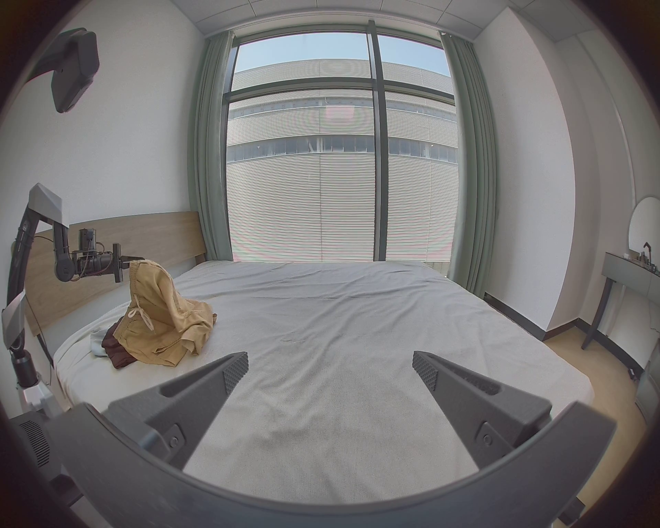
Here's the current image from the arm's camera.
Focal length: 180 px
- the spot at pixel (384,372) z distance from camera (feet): 1.3
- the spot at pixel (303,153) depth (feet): 4.6
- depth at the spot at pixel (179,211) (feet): 4.0
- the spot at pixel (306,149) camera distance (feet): 4.6
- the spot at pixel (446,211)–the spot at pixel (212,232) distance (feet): 6.9
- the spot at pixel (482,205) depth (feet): 4.0
